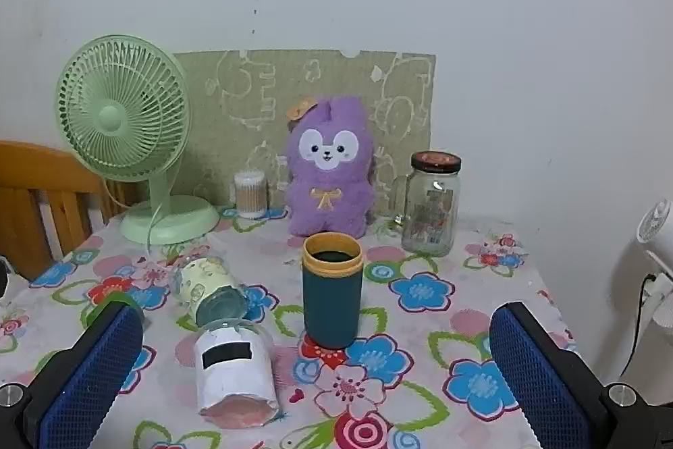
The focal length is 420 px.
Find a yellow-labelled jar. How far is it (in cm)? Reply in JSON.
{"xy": [212, 283], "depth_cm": 41.4}
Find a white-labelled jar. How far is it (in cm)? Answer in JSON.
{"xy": [233, 371], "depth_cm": 29.9}
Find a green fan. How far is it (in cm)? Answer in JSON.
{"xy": [131, 138], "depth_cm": 53.0}
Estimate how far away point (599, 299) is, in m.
0.735
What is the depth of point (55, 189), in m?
0.790
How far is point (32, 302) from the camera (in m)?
0.449
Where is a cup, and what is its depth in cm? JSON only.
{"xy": [331, 290], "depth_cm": 38.1}
